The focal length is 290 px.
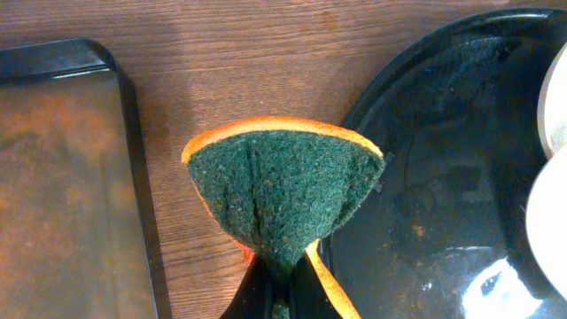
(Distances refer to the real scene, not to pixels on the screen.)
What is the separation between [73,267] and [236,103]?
0.590 ft

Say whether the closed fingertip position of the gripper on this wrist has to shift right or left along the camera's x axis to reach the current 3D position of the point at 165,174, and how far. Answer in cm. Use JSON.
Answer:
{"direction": "left", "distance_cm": 9.5}

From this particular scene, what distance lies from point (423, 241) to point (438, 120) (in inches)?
4.08

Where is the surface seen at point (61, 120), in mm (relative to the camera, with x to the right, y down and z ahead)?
(-176, -31, 225)

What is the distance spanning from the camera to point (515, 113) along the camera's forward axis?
0.250m

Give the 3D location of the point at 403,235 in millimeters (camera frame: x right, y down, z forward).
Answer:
(99, 62, 238)

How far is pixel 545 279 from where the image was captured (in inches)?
9.61

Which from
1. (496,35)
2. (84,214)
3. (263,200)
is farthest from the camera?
(496,35)

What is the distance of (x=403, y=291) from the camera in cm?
23.5

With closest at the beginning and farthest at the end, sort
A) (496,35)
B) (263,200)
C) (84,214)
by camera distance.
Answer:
(263,200) → (84,214) → (496,35)

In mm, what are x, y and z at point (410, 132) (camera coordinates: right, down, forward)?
(107, -23, 243)

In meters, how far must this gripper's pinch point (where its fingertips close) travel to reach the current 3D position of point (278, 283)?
0.025

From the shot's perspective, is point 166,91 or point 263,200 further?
point 166,91

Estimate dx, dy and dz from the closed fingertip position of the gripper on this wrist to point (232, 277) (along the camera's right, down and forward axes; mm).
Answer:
(-40, 61, 135)

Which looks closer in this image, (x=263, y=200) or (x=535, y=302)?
(x=263, y=200)

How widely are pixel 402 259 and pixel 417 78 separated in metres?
0.152

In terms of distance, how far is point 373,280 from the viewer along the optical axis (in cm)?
23.4

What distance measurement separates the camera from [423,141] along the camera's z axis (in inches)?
9.58

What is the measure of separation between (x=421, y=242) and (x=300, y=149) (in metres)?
0.210

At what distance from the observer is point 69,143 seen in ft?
0.736

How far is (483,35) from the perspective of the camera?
0.242m

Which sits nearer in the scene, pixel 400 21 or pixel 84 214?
pixel 84 214

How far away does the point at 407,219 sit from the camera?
0.784 feet

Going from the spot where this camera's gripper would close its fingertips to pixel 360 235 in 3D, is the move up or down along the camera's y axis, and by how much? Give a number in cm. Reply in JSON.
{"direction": "down", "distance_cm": 2.8}

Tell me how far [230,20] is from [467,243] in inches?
10.80

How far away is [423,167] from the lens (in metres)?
0.242

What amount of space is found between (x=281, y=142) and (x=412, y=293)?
0.226 m
